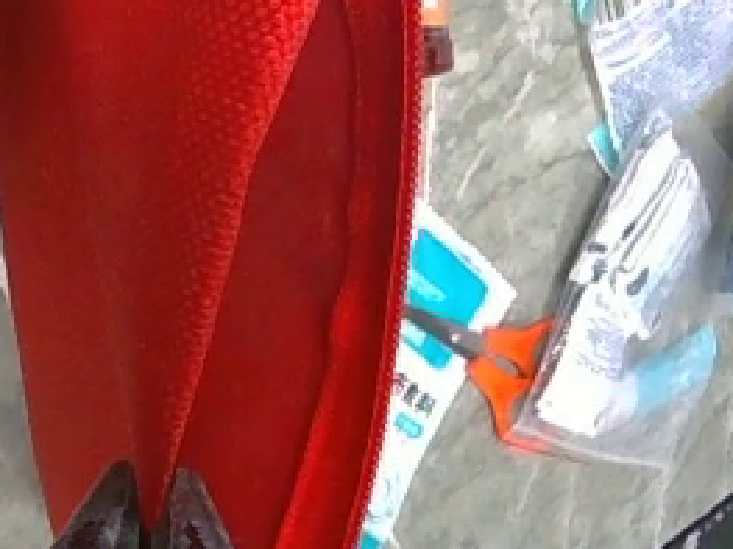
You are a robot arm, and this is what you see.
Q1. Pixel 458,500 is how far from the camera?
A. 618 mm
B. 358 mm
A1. B

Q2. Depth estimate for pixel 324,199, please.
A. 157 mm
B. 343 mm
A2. A

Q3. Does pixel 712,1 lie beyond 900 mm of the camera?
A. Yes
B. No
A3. B

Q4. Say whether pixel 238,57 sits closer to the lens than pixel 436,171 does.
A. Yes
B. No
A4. A

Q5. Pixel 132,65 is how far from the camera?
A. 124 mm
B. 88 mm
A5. A

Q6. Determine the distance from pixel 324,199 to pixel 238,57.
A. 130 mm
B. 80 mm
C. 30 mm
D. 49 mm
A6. D

